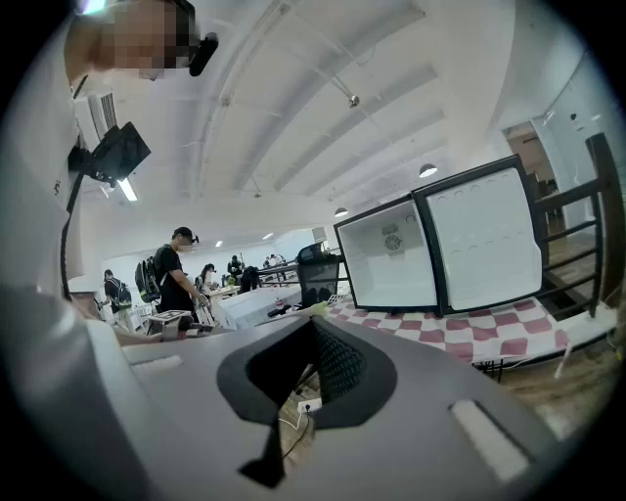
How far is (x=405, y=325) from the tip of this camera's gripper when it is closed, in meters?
0.620

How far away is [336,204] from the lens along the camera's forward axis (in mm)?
6177

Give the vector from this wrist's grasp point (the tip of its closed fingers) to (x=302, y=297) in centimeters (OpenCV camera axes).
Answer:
(-9.9, 48.6, 141.9)

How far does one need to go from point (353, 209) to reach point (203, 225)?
5.511 metres

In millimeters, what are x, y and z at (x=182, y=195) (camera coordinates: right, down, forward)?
(-3598, -1446, 3174)

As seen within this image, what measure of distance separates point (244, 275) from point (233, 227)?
2.340 metres

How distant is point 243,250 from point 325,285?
15.183 ft

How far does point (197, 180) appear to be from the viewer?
2.910 meters

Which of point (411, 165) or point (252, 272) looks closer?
point (252, 272)

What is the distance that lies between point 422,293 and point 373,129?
13.540 ft

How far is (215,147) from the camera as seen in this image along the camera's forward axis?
229.2cm

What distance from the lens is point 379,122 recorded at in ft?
9.081

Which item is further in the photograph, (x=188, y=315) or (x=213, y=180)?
(x=213, y=180)

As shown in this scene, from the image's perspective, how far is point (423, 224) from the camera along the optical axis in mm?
454

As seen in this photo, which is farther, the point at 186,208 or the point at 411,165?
the point at 411,165

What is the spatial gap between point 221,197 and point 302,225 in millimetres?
2903

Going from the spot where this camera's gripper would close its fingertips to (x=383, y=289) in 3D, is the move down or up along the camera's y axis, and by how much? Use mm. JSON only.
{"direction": "down", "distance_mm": 203}

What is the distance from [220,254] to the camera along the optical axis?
15.856 feet

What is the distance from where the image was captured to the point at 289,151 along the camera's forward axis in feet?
11.043

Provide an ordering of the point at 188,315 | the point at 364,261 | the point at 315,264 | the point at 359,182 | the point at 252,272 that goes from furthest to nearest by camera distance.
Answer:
1. the point at 359,182
2. the point at 252,272
3. the point at 315,264
4. the point at 364,261
5. the point at 188,315

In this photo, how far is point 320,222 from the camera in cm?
563.3

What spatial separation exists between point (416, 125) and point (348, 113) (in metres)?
1.958

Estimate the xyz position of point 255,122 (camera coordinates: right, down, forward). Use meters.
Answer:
(-1.128, -2.477, 2.310)

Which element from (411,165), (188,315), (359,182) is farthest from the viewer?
(359,182)

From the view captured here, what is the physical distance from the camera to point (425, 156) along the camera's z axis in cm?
372.3

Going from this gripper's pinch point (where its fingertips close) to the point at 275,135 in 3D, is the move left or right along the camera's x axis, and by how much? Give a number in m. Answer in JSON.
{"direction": "left", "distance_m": 0.798}

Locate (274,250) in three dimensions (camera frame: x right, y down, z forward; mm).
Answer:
(-1424, 131, 5387)
